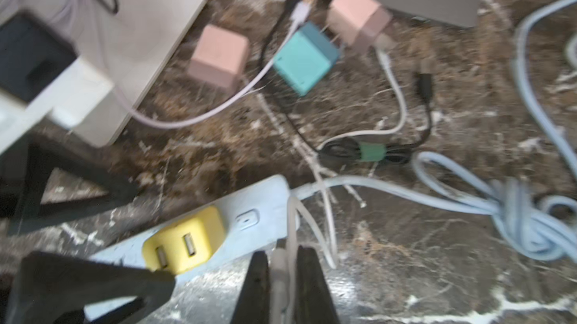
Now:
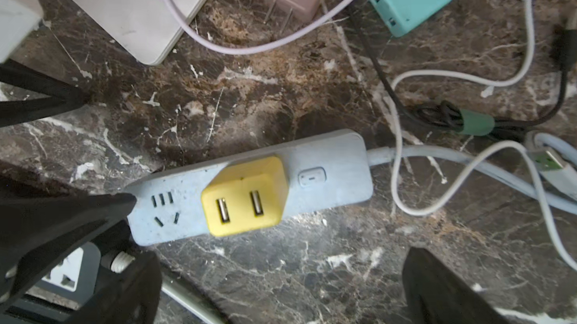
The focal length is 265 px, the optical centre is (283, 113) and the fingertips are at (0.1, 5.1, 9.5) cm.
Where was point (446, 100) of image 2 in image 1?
[347, 137]
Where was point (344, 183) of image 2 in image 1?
[274, 219]
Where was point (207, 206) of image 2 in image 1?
[148, 256]
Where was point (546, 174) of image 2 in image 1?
[432, 183]
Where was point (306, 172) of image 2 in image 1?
[242, 216]
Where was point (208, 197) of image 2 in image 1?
[148, 248]
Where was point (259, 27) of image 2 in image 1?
[196, 103]
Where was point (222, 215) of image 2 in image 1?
[161, 262]
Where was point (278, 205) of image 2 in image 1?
[211, 244]
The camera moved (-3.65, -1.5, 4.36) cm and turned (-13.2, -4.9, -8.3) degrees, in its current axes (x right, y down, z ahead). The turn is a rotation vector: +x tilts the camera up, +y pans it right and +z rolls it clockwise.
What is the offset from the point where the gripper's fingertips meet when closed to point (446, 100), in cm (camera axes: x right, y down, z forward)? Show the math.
In image 1: (347, 137)
Lens distortion: small
Corrected for the turn = (347, 137) rotated by (13.2, 4.9, 8.3) degrees = (372, 87)
Disparity in x = 372 - 446 = -74 px
Pixels from centre = 372 - 283 = 89 px
Depth = (focal length × move right - pixels from centre × move ahead) / disparity = (265 × (-3.65) - 89 × 4.36) / (-74) = (-967.25 - 388.04) / (-74) = -1355.29 / (-74) = 18.3 cm
Right of the camera = (x - centre x) × depth / focal length = (446 - 283) × 18.3 / 265 = 11.3 cm
Down from the camera = (y - centre y) × depth / focal length = (100 - 113) × 18.3 / 265 = -0.9 cm
Offset = (right, down, depth) - fingertips = (11.3, -0.9, 18.3) - (0.1, 5.1, 9.5) = (11.2, -6.0, 8.8) cm
If I closed now, would that point be between the fingertips? no
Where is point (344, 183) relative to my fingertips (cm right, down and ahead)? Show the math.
In image 1: (274, 219)
Lens distortion: small
Corrected for the turn = (274, 219) rotated by (13.2, 4.9, 8.3) degrees = (287, 153)
Disparity in x = 287 - 344 = -57 px
Pixels from centre = 287 - 283 = 4 px
Depth = (focal length × move right - pixels from centre × move ahead) / disparity = (265 × (-3.65) - 4 × 4.36) / (-57) = (-967.25 - 17.44) / (-57) = -984.69 / (-57) = 17.3 cm
Right of the camera ≈ 4.0 cm
Down from the camera ≈ 4.2 cm
Offset = (right, down, depth) - fingertips = (4.0, 4.2, 17.3) - (0.1, 5.1, 9.5) = (3.9, -0.9, 7.8) cm
If I closed now, would that point be between the fingertips? no
